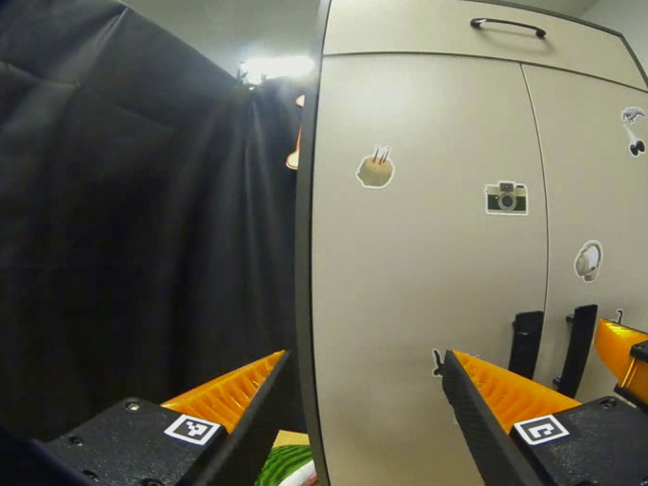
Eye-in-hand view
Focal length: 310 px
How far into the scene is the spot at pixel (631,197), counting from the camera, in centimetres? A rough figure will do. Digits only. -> 22
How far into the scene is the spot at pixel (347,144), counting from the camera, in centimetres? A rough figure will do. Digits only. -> 30
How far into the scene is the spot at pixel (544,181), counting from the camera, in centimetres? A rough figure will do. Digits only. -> 26
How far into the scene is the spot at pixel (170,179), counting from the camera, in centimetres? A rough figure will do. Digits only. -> 66
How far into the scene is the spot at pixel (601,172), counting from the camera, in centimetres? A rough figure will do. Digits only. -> 24
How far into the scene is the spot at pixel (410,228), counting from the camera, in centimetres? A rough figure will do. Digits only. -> 29
